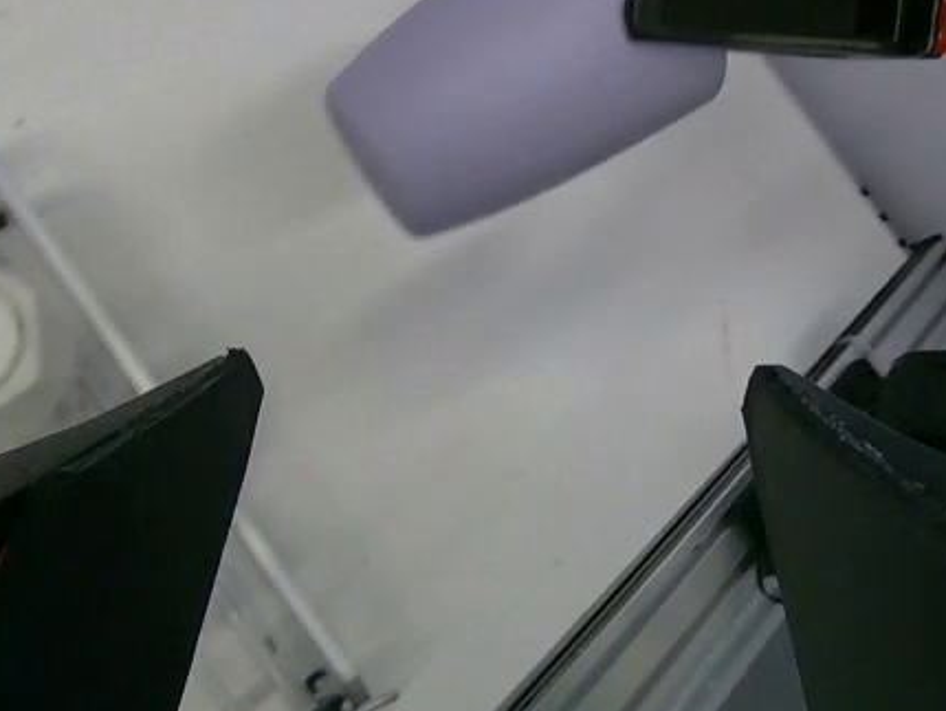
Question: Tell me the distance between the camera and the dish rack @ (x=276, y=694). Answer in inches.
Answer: 16.9

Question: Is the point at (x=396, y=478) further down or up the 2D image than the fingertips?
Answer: down

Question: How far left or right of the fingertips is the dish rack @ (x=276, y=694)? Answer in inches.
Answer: 4.9 left

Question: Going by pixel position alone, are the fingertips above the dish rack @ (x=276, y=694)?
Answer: yes

